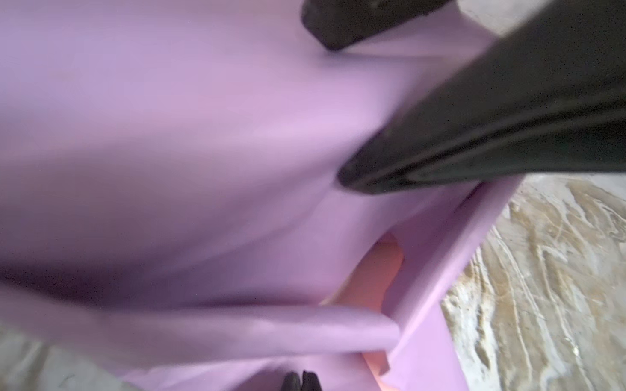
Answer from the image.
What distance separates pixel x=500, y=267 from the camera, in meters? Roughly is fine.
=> 0.15
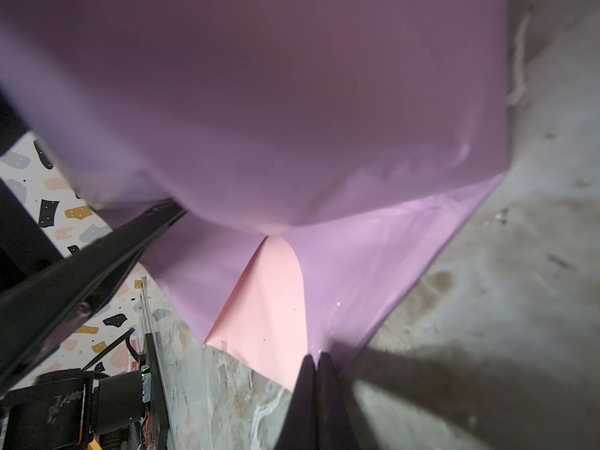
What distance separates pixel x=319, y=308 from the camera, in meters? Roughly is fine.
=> 0.10
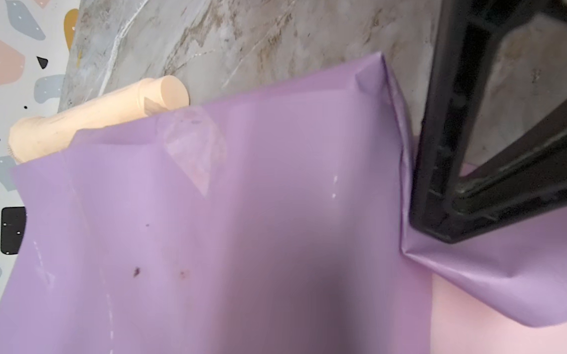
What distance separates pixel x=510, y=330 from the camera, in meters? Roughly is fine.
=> 0.11
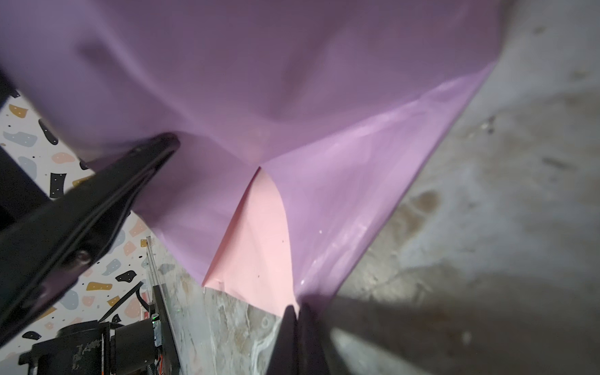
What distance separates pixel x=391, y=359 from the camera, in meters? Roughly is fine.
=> 0.07
